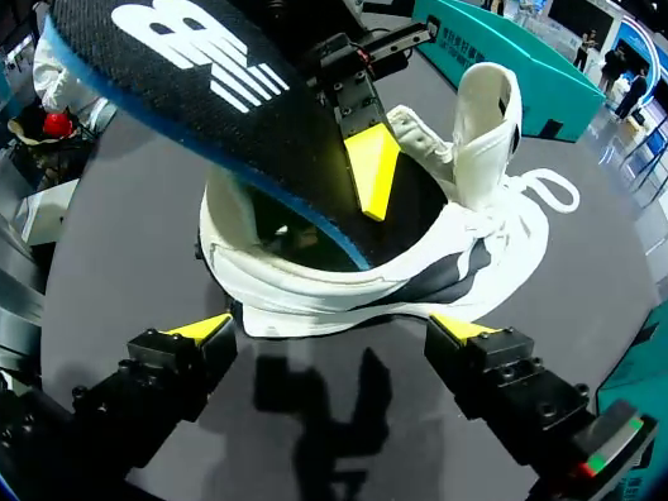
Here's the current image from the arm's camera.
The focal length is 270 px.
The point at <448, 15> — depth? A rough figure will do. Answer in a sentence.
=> Relative to the camera, the point at <448, 15> sits at a depth of 31 cm.
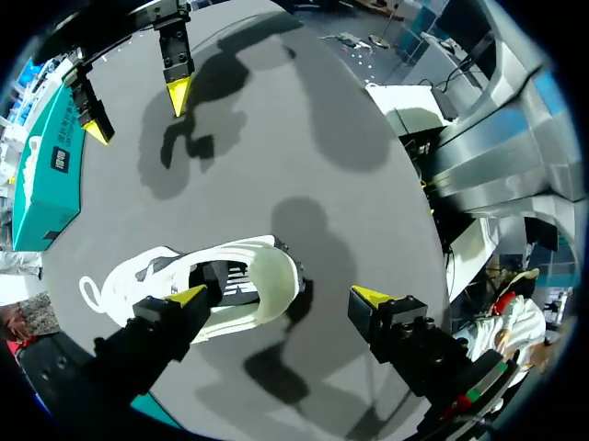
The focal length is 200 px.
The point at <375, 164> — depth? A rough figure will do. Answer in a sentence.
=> Relative to the camera, the point at <375, 164> sits at a depth of 26 cm.
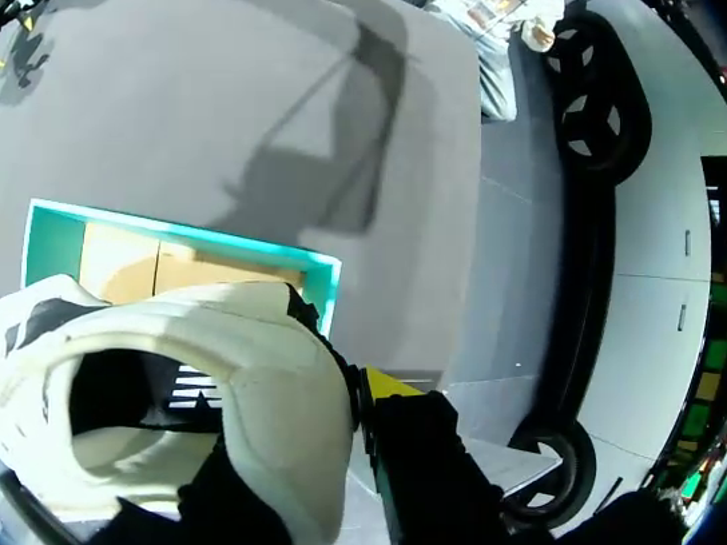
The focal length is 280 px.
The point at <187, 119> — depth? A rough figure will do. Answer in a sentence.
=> Relative to the camera, the point at <187, 119> sits at a depth of 31 cm.
